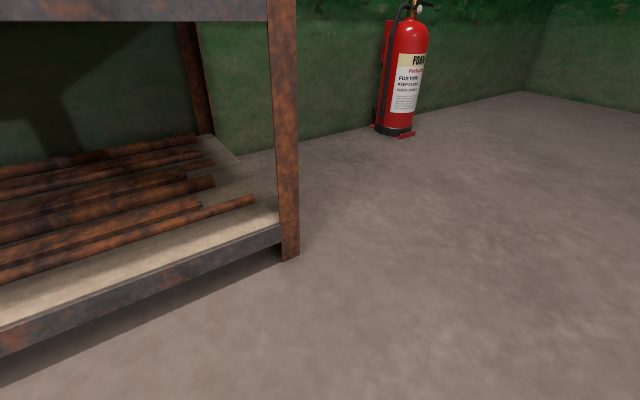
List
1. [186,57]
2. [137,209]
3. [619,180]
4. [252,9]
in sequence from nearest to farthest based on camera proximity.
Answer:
[252,9] < [137,209] < [186,57] < [619,180]

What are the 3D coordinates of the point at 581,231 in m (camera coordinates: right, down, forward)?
(0.610, 0.074, 0.678)

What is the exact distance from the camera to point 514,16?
58.90 inches

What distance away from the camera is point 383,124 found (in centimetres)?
114.2

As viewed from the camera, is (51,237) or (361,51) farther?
(361,51)

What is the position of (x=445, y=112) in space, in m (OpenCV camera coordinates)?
(0.629, -0.439, 1.458)

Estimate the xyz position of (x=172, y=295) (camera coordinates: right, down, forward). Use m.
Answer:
(-0.254, 0.165, 0.501)

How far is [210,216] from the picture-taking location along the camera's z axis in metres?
0.520

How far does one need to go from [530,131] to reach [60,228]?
5.183ft

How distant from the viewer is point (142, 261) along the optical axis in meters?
0.430

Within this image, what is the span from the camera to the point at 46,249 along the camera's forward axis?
43.3 cm

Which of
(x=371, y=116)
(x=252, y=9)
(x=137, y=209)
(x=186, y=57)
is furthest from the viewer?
(x=371, y=116)

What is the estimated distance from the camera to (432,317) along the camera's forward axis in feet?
1.567

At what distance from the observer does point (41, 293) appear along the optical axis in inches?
14.92

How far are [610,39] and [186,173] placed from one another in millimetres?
2165

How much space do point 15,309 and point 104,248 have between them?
0.113m

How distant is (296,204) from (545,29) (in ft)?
6.887

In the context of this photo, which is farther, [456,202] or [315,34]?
[315,34]

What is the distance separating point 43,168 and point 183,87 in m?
0.364

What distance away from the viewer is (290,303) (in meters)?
0.493

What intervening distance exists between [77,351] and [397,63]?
110.2 cm

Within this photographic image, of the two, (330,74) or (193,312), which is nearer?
(193,312)

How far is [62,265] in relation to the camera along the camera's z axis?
41.8cm
